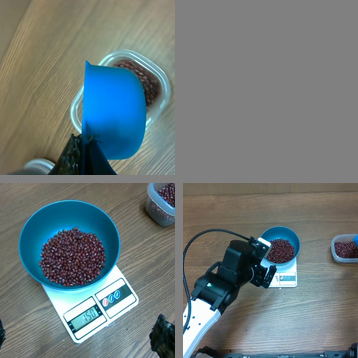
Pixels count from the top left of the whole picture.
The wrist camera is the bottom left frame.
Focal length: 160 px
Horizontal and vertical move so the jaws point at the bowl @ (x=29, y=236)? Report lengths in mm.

Approximately 93mm left and 1mm up.

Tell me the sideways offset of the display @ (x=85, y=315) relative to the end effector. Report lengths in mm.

Best guess: 9mm right.

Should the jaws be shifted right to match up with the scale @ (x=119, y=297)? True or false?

true

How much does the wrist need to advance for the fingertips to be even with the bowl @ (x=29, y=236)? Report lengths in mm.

Something like 216mm.

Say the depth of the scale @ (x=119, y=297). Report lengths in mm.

Somewhere near 318mm.

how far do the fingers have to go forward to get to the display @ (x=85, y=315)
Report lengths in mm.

Around 166mm forward.

